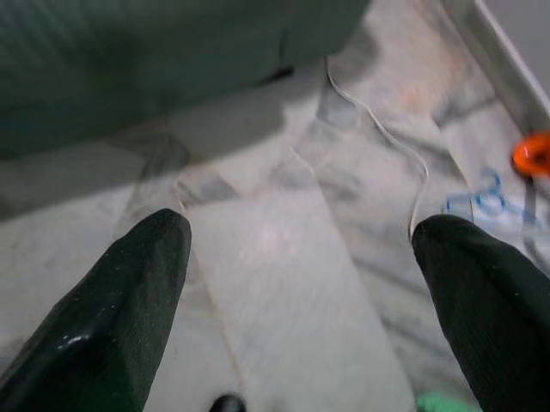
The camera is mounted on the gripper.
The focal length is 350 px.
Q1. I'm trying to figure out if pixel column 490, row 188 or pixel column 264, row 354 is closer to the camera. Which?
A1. pixel column 264, row 354

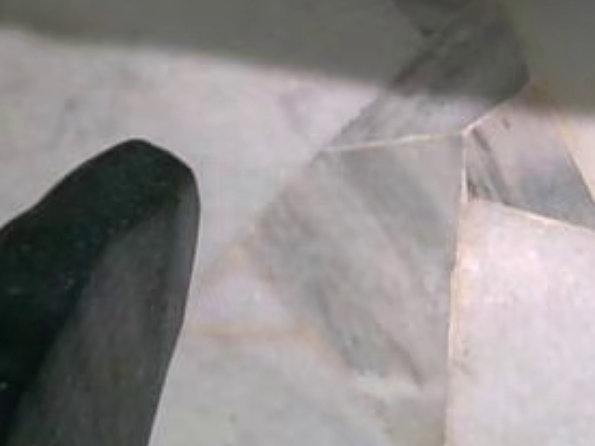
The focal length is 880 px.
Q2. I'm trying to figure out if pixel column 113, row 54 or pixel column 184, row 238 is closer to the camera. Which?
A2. pixel column 184, row 238

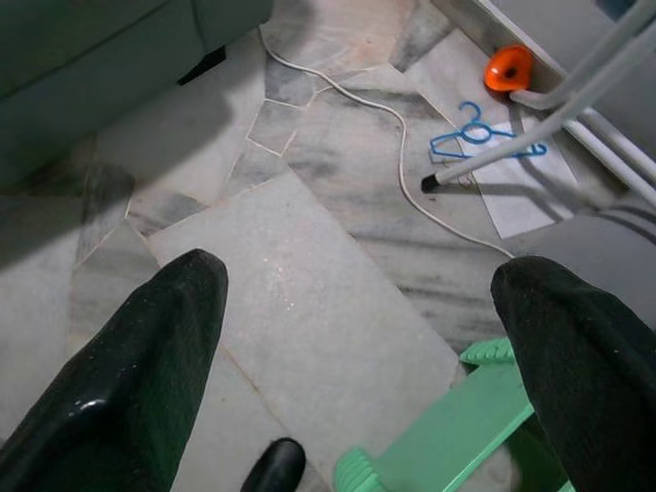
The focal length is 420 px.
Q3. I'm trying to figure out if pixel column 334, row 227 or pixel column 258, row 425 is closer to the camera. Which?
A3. pixel column 258, row 425

